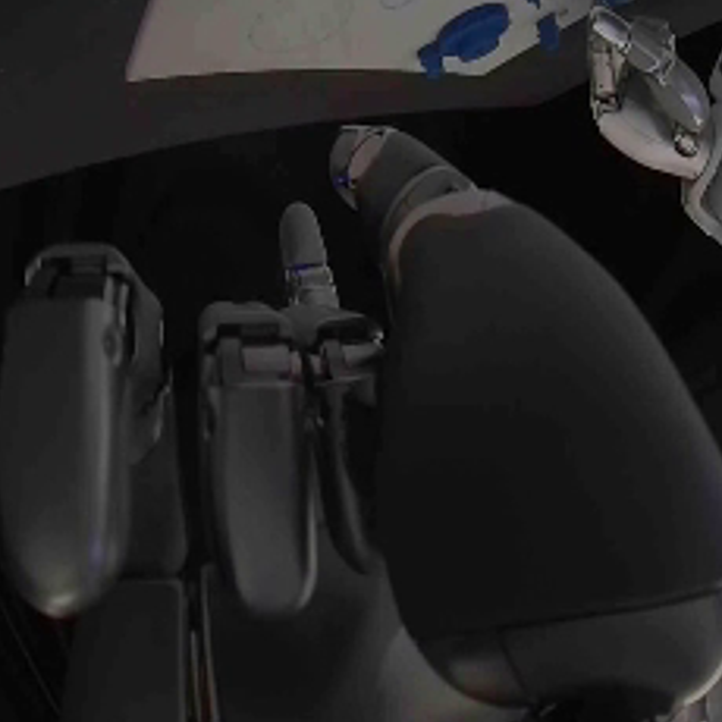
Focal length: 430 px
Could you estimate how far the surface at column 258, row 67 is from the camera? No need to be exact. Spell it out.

two hundred forty-one millimetres

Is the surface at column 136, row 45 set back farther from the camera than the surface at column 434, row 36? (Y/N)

N

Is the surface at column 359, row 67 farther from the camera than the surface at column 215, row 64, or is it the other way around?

the surface at column 359, row 67

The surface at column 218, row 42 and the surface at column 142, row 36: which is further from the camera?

the surface at column 218, row 42

